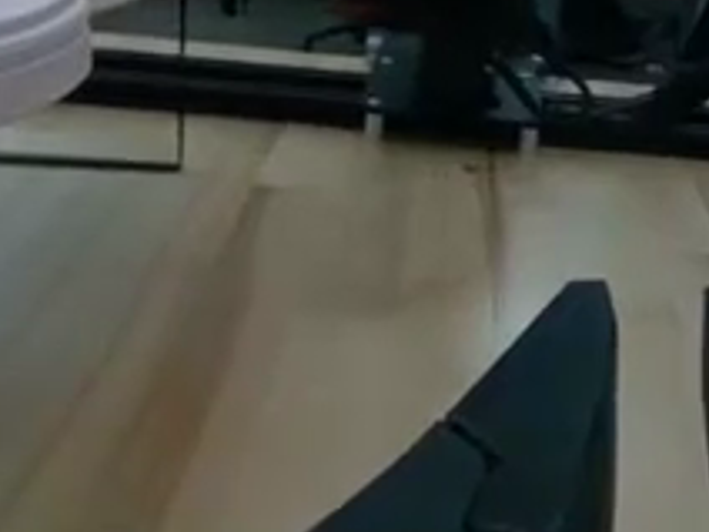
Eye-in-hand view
- the point at (697, 272) vs the point at (225, 158) farther: The point at (225, 158).
- farther from camera (the point at (115, 138) vs the point at (115, 259)): The point at (115, 138).
- closer to camera (the point at (660, 346) vs the point at (399, 168)): The point at (660, 346).
- the point at (476, 51) distance to camera: 0.736m.
- dist the point at (476, 51) to the point at (115, 138): 0.240m.
